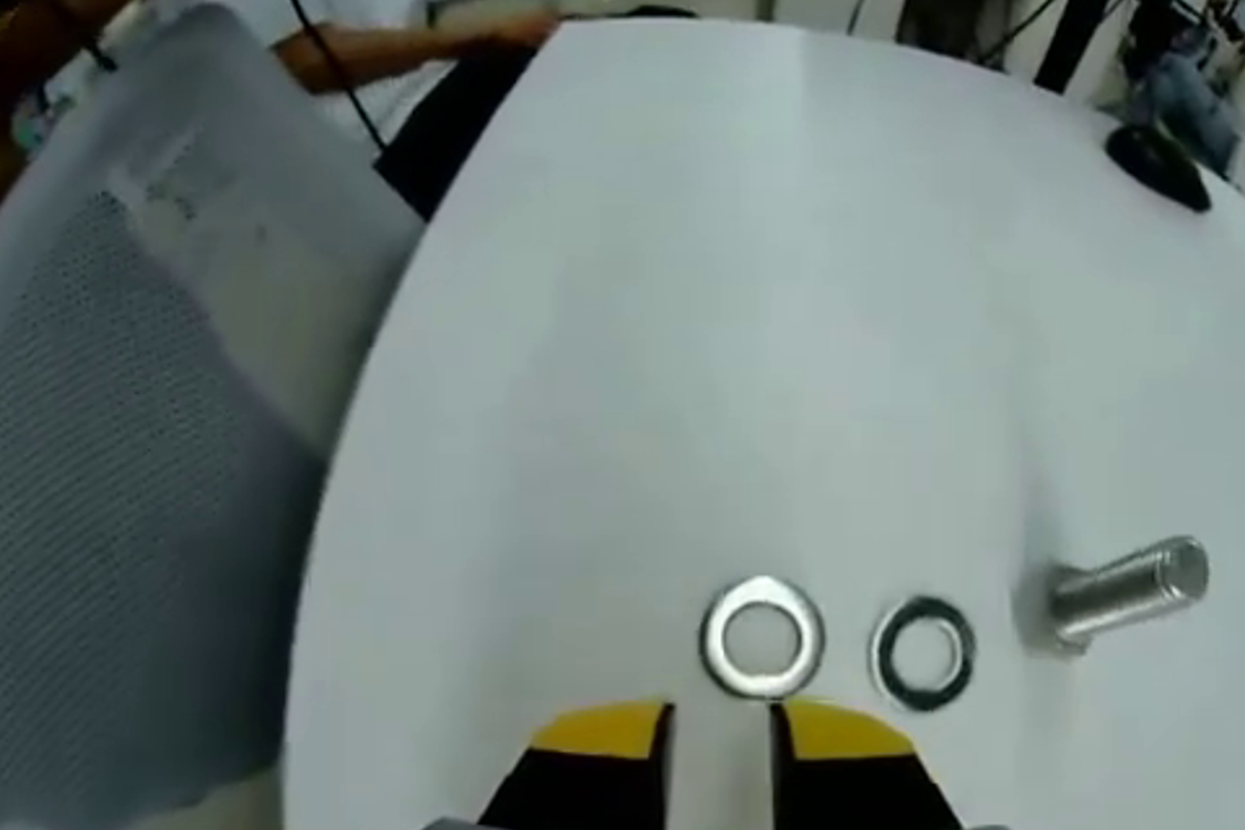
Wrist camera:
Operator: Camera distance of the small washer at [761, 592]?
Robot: 154 millimeters.
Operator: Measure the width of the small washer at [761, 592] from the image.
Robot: 35 millimeters.
